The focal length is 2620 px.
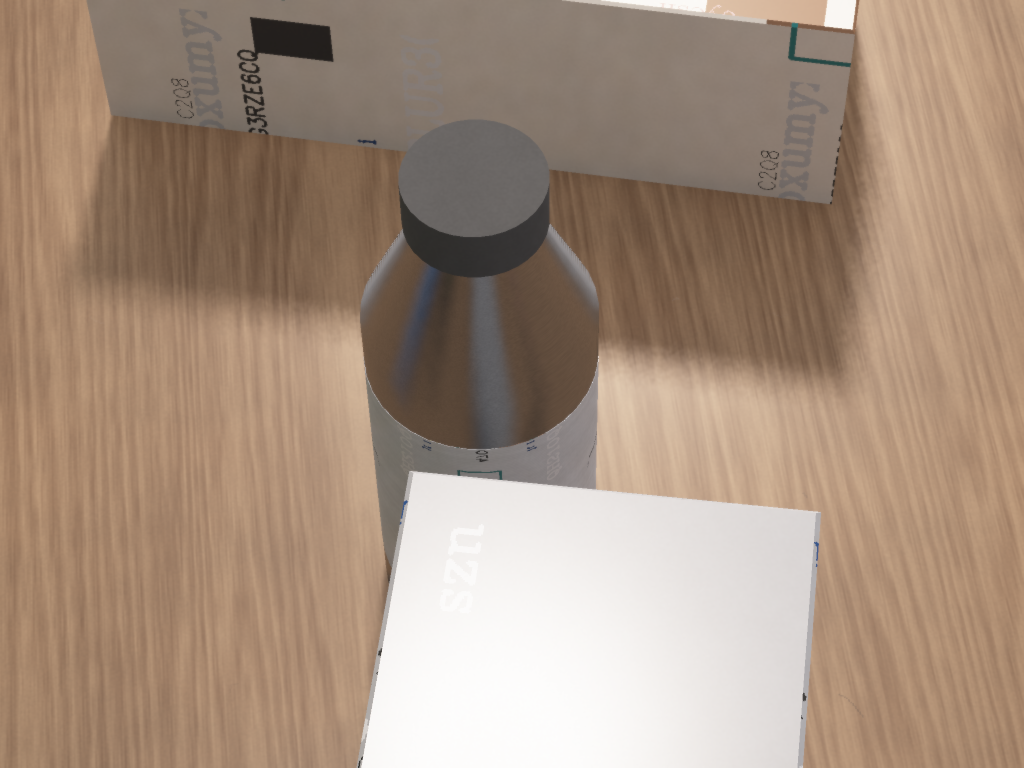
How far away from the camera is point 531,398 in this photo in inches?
21.34

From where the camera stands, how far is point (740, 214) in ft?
2.294

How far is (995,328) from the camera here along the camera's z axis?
677 millimetres

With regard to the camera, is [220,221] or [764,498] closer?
[764,498]

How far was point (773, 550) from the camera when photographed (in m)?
0.388

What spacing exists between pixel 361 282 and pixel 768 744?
1.102 ft

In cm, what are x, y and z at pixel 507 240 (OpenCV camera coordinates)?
(-0.1, -2.8, 51.3)

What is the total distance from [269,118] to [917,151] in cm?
17.6

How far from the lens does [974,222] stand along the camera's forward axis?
69.6 cm

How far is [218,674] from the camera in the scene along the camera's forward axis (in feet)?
2.042

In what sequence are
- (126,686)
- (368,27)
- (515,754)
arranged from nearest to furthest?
(515,754) → (126,686) → (368,27)

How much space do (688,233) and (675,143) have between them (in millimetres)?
24

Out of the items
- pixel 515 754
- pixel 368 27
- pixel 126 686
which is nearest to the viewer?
pixel 515 754

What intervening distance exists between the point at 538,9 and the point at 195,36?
0.095m

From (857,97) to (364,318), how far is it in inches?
8.71

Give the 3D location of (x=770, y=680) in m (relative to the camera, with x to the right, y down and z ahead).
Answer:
(0.037, 0.043, 0.376)

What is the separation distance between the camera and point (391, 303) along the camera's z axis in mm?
540

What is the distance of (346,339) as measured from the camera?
0.678 meters

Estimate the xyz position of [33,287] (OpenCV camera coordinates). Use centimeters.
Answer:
(-12.6, -2.5, 68.9)

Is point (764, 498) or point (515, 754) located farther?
point (764, 498)

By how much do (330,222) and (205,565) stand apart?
0.358 ft

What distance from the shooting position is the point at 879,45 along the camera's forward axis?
733 millimetres
